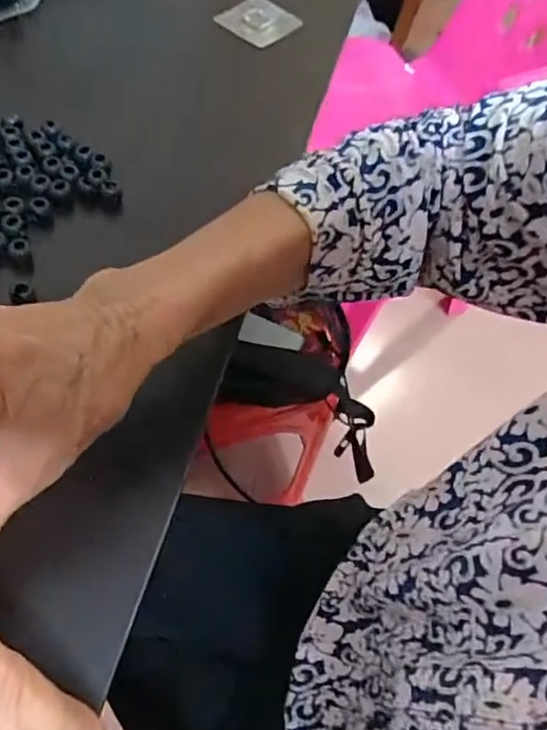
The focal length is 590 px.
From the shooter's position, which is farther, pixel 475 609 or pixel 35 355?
pixel 475 609

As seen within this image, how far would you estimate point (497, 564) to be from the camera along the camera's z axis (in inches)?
9.69

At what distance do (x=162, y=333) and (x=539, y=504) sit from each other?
0.526 feet

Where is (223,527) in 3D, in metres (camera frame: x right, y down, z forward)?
(-0.049, 0.150, 0.525)

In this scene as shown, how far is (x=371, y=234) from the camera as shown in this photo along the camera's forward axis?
312mm

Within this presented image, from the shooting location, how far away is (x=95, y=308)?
0.743ft

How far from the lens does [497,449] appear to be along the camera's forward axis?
0.30 meters

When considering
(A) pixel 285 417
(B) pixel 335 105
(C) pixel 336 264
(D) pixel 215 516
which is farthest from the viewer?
(B) pixel 335 105

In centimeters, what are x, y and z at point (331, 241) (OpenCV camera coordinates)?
(2.5, -5.9, 30.4)

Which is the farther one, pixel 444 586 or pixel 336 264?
pixel 336 264

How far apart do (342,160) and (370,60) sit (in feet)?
3.13

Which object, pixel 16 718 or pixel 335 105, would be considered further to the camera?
pixel 335 105

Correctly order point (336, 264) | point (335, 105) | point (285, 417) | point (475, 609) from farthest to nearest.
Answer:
1. point (335, 105)
2. point (285, 417)
3. point (336, 264)
4. point (475, 609)

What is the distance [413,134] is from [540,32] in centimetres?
96.5

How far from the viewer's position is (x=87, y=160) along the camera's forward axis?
1.297ft

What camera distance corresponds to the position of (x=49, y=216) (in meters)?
0.37

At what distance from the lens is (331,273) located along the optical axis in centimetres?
32.8

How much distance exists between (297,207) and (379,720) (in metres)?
0.27

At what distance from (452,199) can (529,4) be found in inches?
40.84

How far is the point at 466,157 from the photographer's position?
1.041 ft

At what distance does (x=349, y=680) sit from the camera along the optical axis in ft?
1.15

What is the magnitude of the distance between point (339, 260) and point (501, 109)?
0.10 meters

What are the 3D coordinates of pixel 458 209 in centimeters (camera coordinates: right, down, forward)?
(8.9, -7.7, 32.7)
